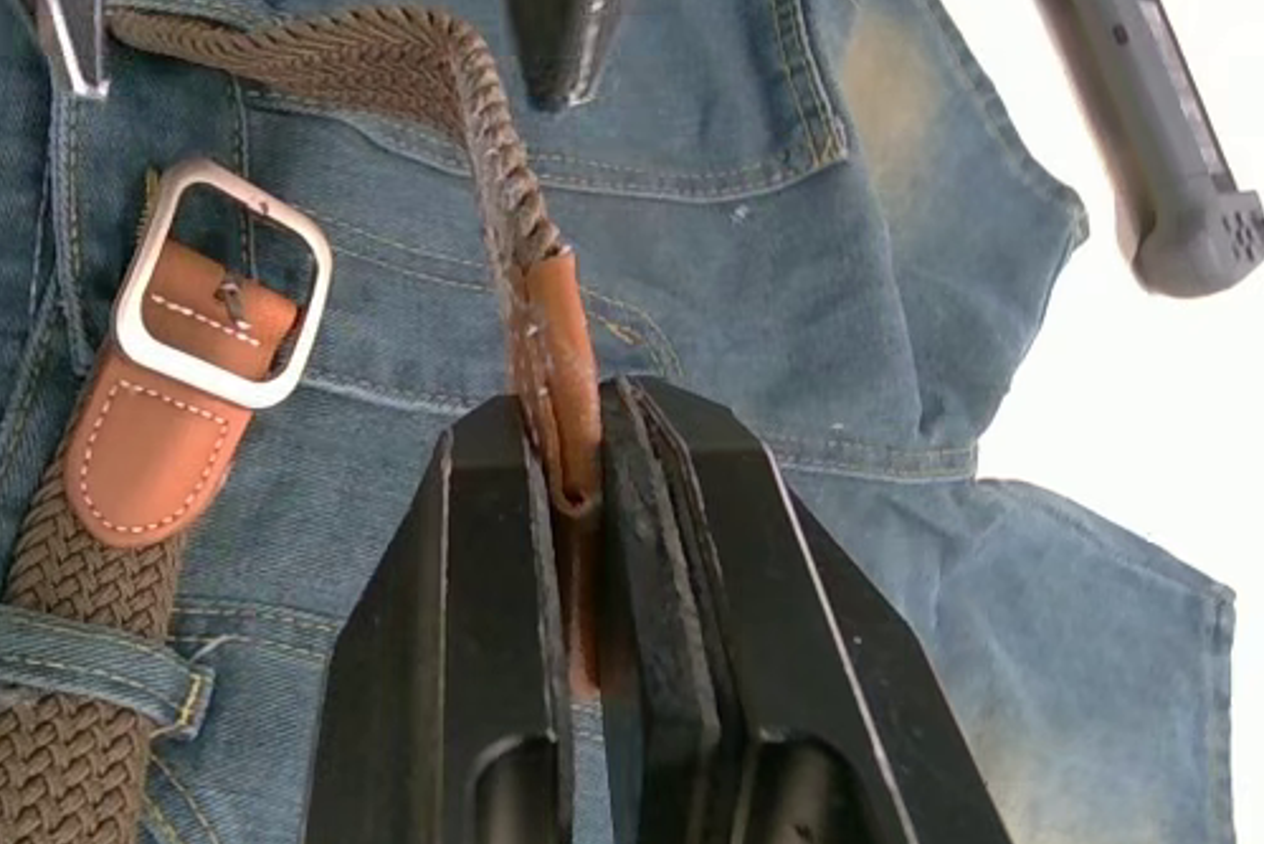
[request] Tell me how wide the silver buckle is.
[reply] About 0.040 m
